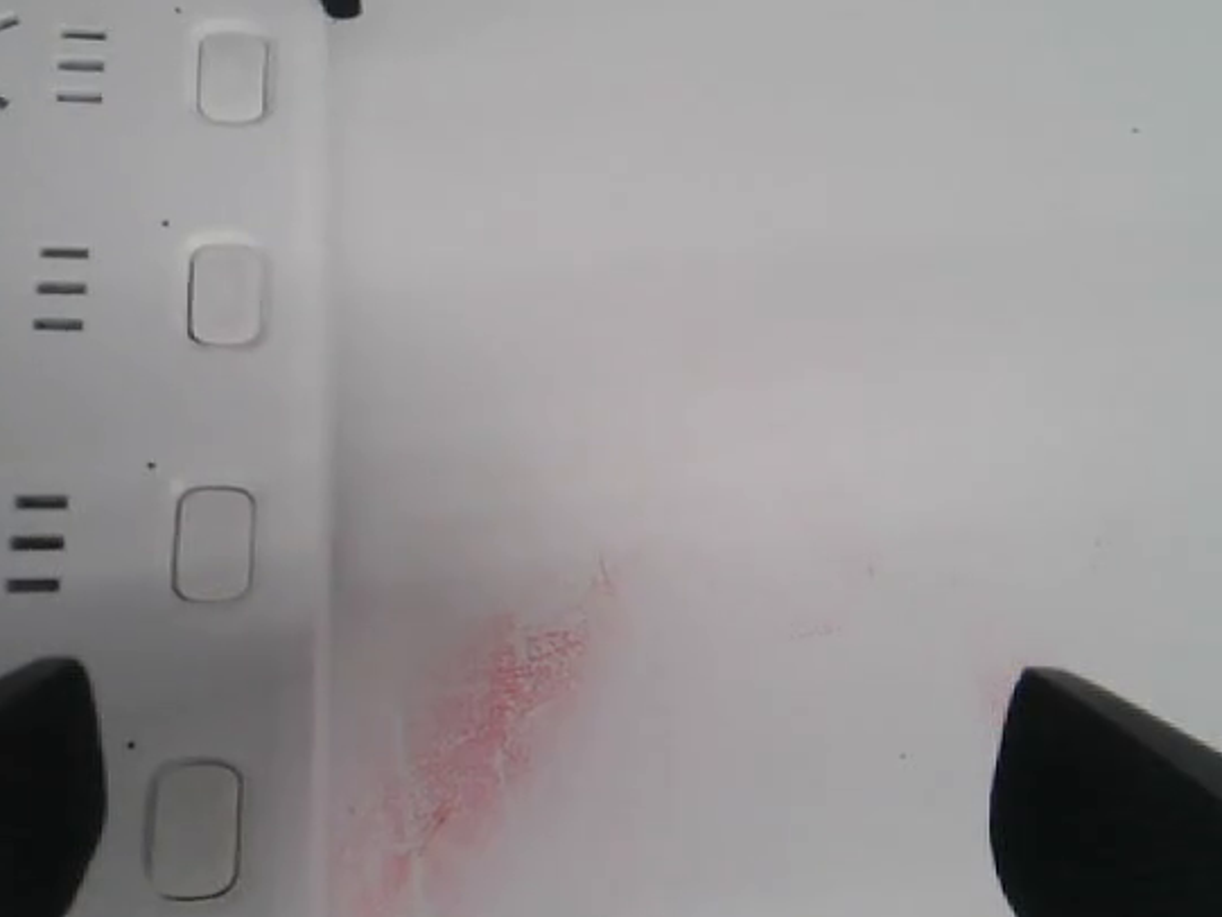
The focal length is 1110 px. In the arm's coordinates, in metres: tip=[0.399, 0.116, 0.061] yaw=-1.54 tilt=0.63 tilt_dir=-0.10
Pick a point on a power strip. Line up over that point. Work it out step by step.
Power strip: pixel (82, 468)
Going straight down, the gripper lands at: (491, 796)
Offset right in the picture ≈ -0.068 m
Offset up in the picture ≈ 0.048 m
Picture right, in the arm's axes = (cos(yaw), sin(yaw)) = (cos(-1.54), sin(-1.54)) = (0.031, -1.000)
Picture up, in the arm's axes = (-sin(yaw), cos(yaw)) = (1.000, 0.031)
Move = offset right × picture right + offset up × picture up = -0.068 × (0.031, -1.000) + 0.048 × (1.000, 0.031) = (0.046, 0.069) m
New position = tip + move = (0.399, 0.116) + (0.046, 0.069) = (0.445, 0.185) m
Distance to move = √(0.046² + 0.069²) = 0.083 m
Lined up to begin with (within 0.02 m)? 0.083 ≥ 0.02, so no
